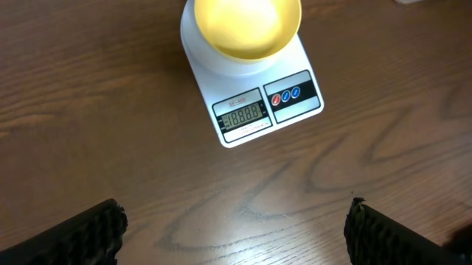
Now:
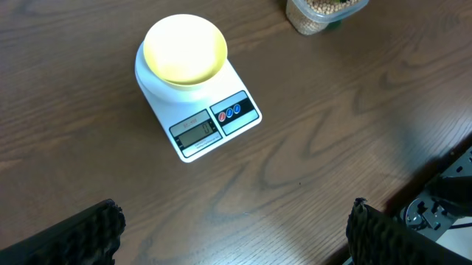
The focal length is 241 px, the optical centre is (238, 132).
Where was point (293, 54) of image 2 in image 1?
[378, 27]
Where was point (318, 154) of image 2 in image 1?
[382, 162]
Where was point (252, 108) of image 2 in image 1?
[314, 94]
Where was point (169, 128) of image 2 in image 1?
[213, 105]
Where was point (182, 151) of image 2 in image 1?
[223, 134]
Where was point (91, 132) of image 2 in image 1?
[125, 96]
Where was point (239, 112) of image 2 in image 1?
[297, 97]
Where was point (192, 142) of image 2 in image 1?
[236, 125]
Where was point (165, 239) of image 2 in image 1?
[193, 226]
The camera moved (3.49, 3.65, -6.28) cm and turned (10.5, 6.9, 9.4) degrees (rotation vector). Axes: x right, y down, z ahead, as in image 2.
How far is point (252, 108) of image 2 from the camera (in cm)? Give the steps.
Match in image 1: (314, 94)
Lens distortion: small
With the camera's turn undone = (314, 94) rotated by (-10.5, -6.9, -9.4) degrees = (279, 130)
Disparity in x = 279 - 252 = 27 px
Pixels from centre = 279 - 238 = 41 px
Depth = (focal length · move right - pixels from centre · move ahead) / disparity = (241 · 3.49 - 41 · (-6.28)) / 27 = (841.09 - (-257.48)) / 27 = 1098.57 / 27 = 40.7 cm
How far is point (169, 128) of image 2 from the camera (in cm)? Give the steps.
Match in image 1: (213, 105)
Lens distortion: small
With the camera's turn undone = (213, 105) rotated by (-10.5, -6.9, -9.4) degrees = (183, 156)
Disparity in y = 156 - 128 = 28 px
Pixels from centre = 156 - 132 = 24 px
Depth = (focal length · move down - pixels from centre · move ahead) / disparity = (241 · 3.65 - 24 · (-6.28)) / 28 = (879.65 - (-150.72)) / 28 = 1030.37 / 28 = 36.8 cm
